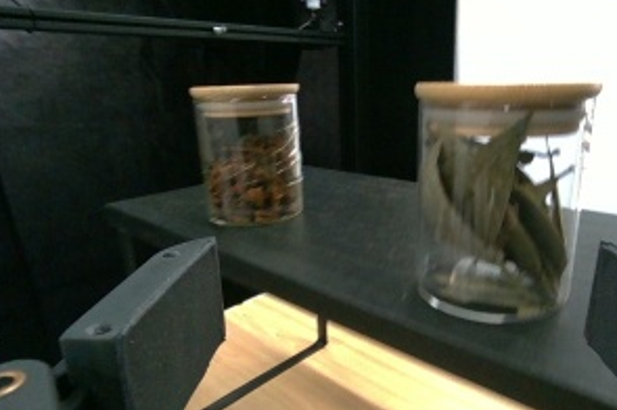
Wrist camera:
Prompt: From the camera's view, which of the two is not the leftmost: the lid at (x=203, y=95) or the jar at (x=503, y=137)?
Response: the jar

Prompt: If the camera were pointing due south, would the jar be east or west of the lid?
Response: west

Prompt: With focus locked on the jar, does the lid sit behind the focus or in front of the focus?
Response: behind the focus

